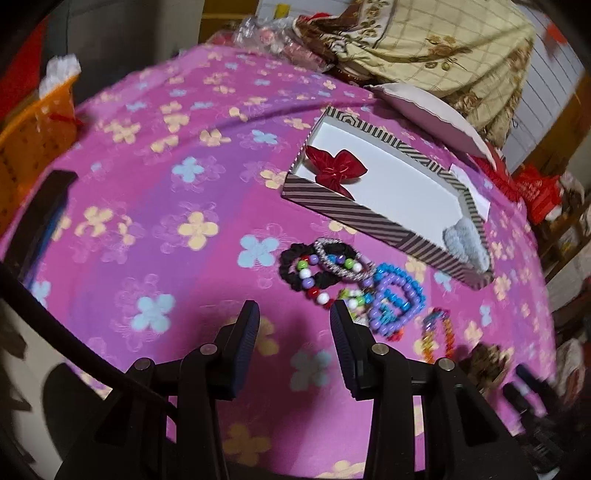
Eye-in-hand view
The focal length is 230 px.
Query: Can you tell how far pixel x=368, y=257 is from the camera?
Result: 9.5 in
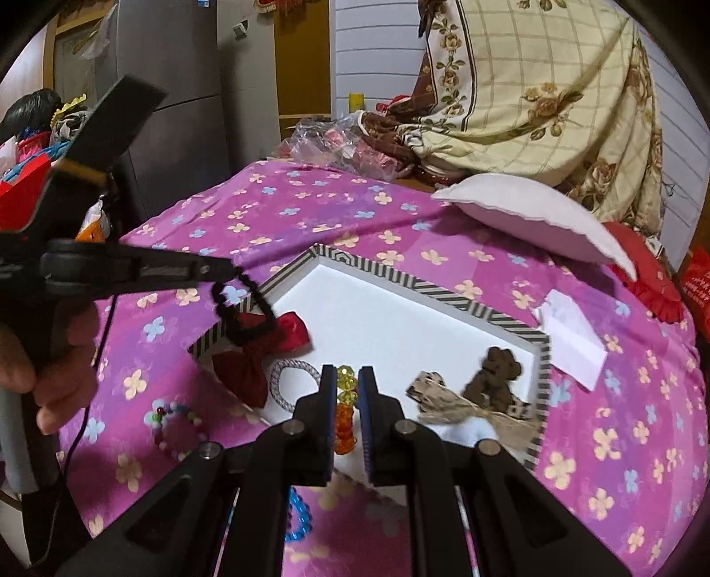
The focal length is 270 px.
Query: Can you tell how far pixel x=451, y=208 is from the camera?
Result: 21.0 in
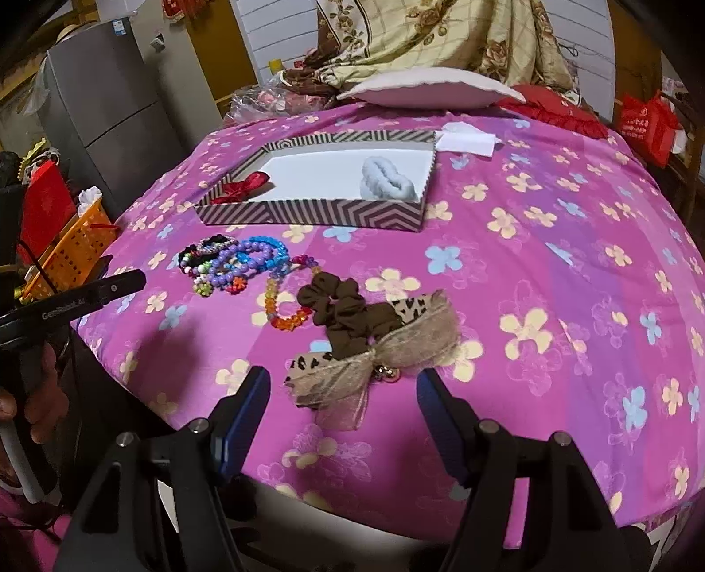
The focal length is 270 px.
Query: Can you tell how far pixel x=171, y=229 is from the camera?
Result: 16.1 in
